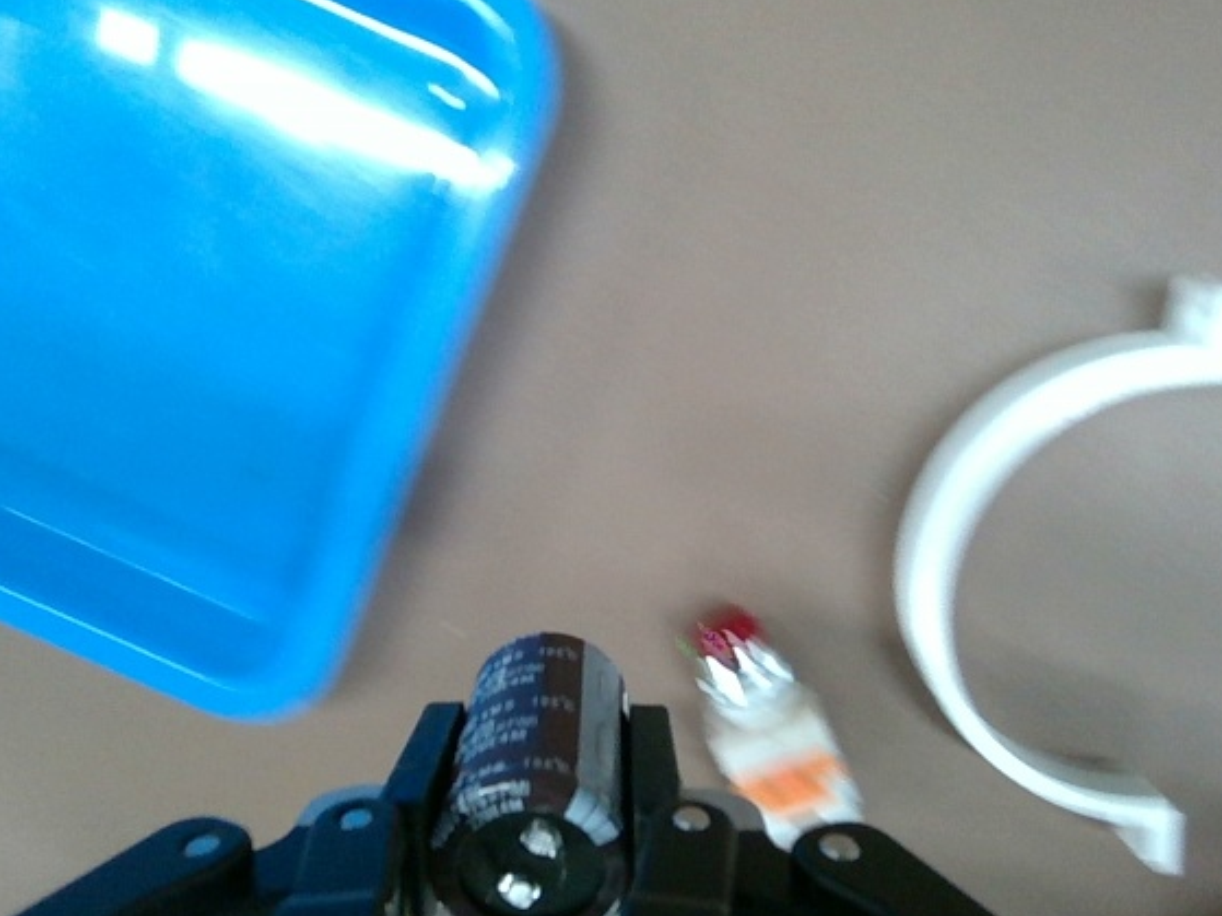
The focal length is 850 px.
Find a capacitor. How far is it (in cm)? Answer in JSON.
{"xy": [530, 831], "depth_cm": 11.9}
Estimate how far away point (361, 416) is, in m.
0.301
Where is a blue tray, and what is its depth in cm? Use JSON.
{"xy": [213, 171], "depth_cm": 28.8}
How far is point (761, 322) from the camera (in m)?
0.285
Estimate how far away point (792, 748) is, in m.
0.284
